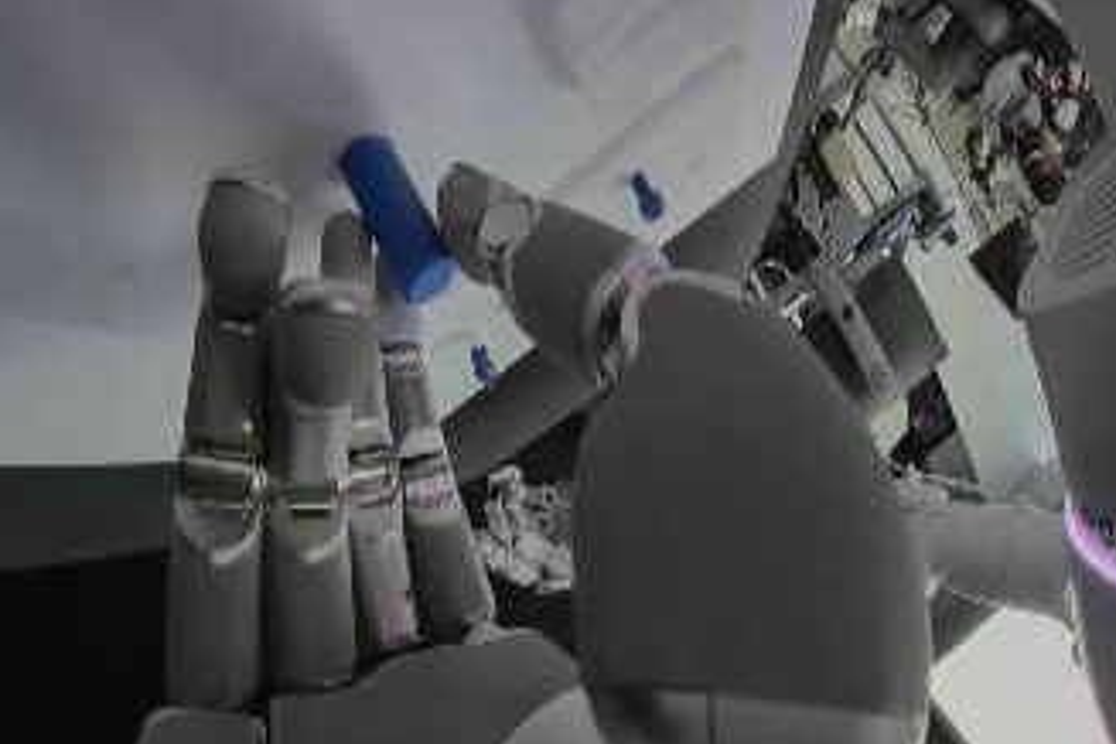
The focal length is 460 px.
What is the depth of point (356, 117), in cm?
12.1
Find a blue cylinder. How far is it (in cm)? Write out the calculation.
Pixel: (411, 244)
Edge pixels: (360, 137), (434, 295)
Size in pixels = sqrt((434 - 360)^2 + (295 - 137)^2) = 174 px
Real size: about 4.2 cm
Distance from the camera = focal length * real size / size in pixels = 460 * 4.2 / 174 = 11.1 cm
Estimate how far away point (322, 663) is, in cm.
7.3
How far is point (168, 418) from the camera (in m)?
0.18
